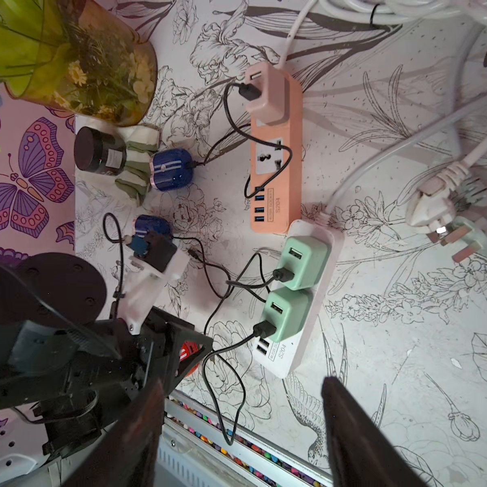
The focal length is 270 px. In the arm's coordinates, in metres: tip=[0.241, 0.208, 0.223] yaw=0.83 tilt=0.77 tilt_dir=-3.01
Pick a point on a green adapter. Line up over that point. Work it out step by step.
Green adapter: pixel (287, 305)
Where the gripper would land: (375, 295)
Offset right in the picture ≈ -0.055 m
Offset up in the picture ≈ -0.003 m
Picture right, in the arm's axes = (cos(yaw), sin(yaw)) = (cos(0.83), sin(0.83)) = (0.675, 0.738)
Picture up, in the arm's axes = (-sin(yaw), cos(yaw)) = (-0.738, 0.675)
Move = offset right × picture right + offset up × picture up = -0.055 × (0.675, 0.738) + (-0.003) × (-0.738, 0.675) = (-0.035, -0.043) m
New position = tip + move = (0.241, 0.208) + (-0.035, -0.043) = (0.206, 0.165) m
Length of the move = √((-0.035)² + (-0.043)²) = 0.055 m
Lined up already (within 0.02 m)? 0.055 ≥ 0.02, so no
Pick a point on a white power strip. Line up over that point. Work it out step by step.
White power strip: pixel (282, 359)
Where the gripper would land: (375, 295)
Offset right in the picture ≈ -0.084 m
Offset up in the picture ≈ -0.069 m
Picture right, in the arm's axes = (cos(yaw), sin(yaw)) = (cos(0.83), sin(0.83)) = (0.675, 0.738)
Picture up, in the arm's axes = (-sin(yaw), cos(yaw)) = (-0.738, 0.675)
Move = offset right × picture right + offset up × picture up = -0.084 × (0.675, 0.738) + (-0.069) × (-0.738, 0.675) = (-0.006, -0.109) m
New position = tip + move = (0.241, 0.208) + (-0.006, -0.109) = (0.235, 0.099) m
Length of the move = √((-0.006)² + (-0.109)²) = 0.109 m
Lined up already (within 0.02 m)? 0.109 ≥ 0.02, so no
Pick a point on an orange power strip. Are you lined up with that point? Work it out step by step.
Orange power strip: pixel (276, 203)
Where the gripper would land: (375, 295)
Offset right in the picture ≈ -0.090 m
Offset up in the picture ≈ 0.085 m
Picture right, in the arm's axes = (cos(yaw), sin(yaw)) = (cos(0.83), sin(0.83)) = (0.675, 0.738)
Picture up, in the arm's axes = (-sin(yaw), cos(yaw)) = (-0.738, 0.675)
Move = offset right × picture right + offset up × picture up = -0.090 × (0.675, 0.738) + 0.085 × (-0.738, 0.675) = (-0.123, -0.009) m
New position = tip + move = (0.241, 0.208) + (-0.123, -0.009) = (0.118, 0.199) m
Length of the move = √((-0.123)² + (-0.009)²) = 0.123 m
Lined up (within 0.02 m)? 0.123 ≥ 0.02, so no
